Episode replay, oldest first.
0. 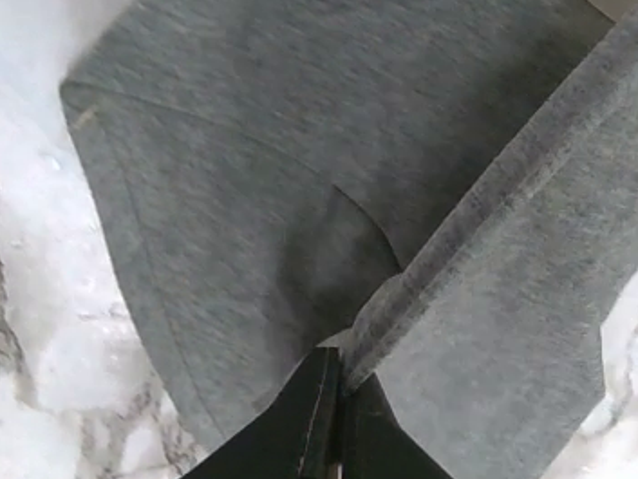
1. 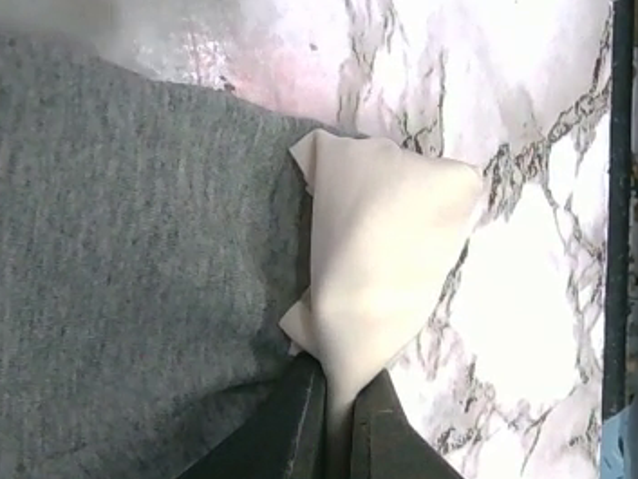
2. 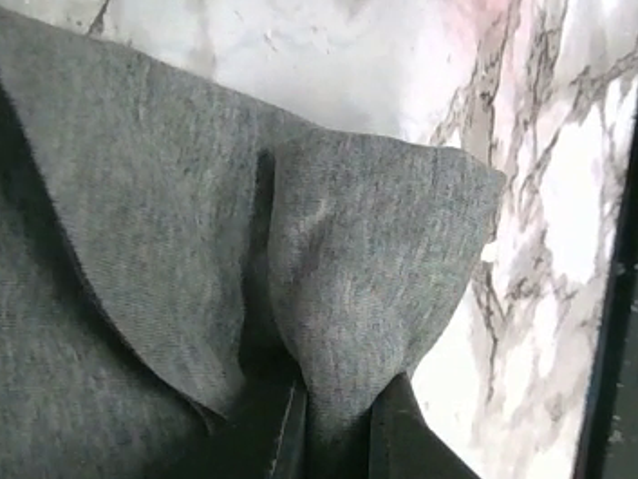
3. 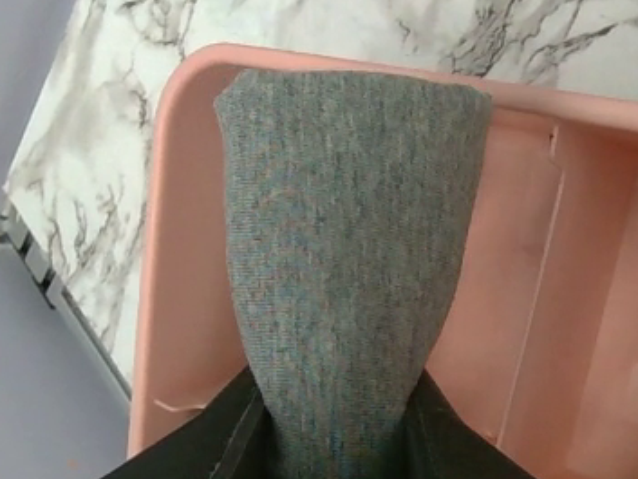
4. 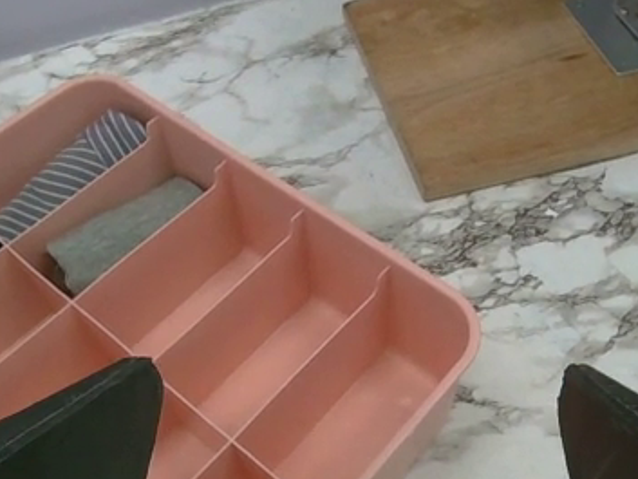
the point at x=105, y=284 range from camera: 38.3cm
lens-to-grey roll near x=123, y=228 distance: 42.2cm
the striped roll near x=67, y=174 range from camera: 43.7cm
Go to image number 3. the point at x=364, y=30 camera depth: 27.4cm
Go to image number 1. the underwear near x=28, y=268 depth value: 13.2cm
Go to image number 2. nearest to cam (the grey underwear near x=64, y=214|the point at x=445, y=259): the grey underwear near x=64, y=214
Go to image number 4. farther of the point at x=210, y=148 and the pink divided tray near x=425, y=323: the point at x=210, y=148
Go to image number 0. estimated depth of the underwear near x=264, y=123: 20.7cm
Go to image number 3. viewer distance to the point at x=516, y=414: 18.3cm
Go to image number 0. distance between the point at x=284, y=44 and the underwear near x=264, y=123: 2.3cm
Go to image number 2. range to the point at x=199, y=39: 13.3cm
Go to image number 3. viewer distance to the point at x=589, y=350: 22.0cm
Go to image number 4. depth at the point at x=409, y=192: 48.6cm
